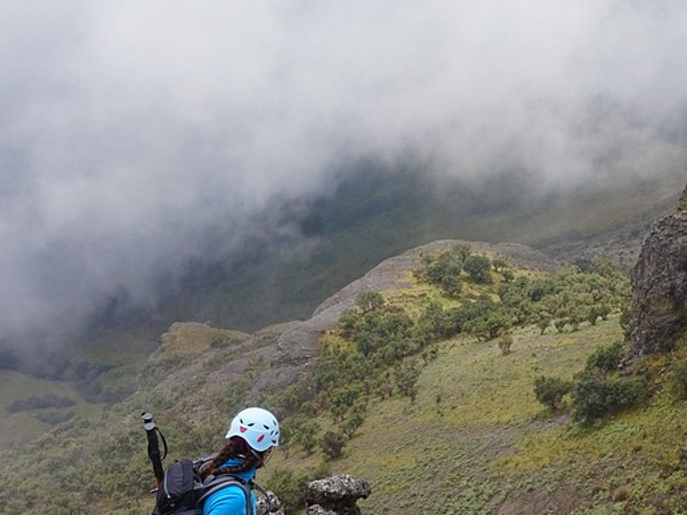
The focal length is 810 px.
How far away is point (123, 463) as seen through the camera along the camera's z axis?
74.8 m

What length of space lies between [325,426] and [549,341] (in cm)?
1787

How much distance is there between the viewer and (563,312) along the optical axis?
69.6 metres

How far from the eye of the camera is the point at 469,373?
178ft

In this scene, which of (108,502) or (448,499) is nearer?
(448,499)

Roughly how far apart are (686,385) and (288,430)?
37.2 metres

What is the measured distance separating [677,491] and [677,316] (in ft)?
33.1

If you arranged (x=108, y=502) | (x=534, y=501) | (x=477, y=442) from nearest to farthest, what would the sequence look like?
(x=534, y=501)
(x=477, y=442)
(x=108, y=502)

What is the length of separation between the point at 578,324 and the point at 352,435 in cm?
1826

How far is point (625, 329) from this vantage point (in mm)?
40512

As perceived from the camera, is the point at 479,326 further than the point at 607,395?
Yes

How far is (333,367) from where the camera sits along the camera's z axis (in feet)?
250

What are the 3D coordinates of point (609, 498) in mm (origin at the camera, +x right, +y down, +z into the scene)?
(9933, 9012, 28876)

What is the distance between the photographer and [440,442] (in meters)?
44.4

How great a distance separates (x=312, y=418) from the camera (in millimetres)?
67121

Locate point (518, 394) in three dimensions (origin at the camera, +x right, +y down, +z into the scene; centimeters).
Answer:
(1022, 795, 4568)

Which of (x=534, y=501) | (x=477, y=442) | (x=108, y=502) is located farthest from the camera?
(x=108, y=502)

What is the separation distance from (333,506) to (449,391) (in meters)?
37.5

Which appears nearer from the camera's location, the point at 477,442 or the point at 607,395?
the point at 607,395

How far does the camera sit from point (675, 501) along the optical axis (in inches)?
1021

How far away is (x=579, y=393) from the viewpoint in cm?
3618

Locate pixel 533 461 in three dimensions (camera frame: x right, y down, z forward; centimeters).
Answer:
(855, 913, 3518)

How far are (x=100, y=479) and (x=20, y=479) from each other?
1847cm
